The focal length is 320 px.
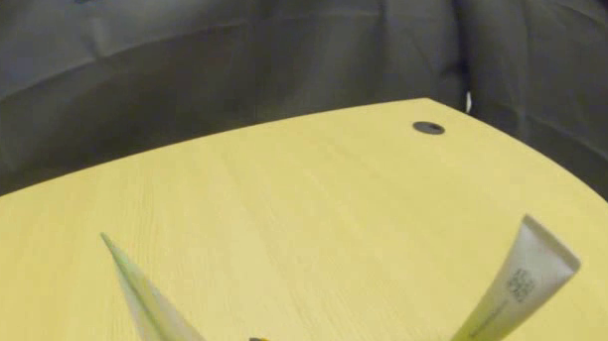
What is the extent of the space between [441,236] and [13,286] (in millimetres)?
474

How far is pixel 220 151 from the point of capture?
1.664ft

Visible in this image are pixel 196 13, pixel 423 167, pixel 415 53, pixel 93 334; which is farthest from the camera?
pixel 415 53

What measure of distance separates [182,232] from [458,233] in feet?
0.971

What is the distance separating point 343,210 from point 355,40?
59.5cm

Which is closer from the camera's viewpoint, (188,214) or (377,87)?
(188,214)

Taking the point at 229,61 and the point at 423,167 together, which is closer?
the point at 423,167

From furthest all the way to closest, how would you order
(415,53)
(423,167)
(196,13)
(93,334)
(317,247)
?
(415,53) > (196,13) > (423,167) > (317,247) > (93,334)

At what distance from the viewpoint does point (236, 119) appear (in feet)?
2.405

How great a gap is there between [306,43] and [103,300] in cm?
71.4

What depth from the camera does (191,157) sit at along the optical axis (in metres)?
0.495

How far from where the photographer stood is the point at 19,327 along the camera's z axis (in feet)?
0.569

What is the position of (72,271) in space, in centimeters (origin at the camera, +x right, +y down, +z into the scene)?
(-24.1, 11.8, 25.4)

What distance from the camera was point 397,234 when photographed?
0.997 ft

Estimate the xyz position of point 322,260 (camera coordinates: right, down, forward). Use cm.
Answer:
(1.9, 8.9, 27.4)

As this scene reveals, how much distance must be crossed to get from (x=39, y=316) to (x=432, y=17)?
110.9 cm

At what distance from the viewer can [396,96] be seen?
0.864 metres

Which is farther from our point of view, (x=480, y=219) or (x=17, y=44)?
(x=17, y=44)

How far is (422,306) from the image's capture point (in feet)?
0.726

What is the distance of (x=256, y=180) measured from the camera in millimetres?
412

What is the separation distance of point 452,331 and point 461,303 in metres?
0.032

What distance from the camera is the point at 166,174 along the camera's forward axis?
44.3 centimetres

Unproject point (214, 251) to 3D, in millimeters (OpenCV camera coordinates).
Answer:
(-85, 89, 288)
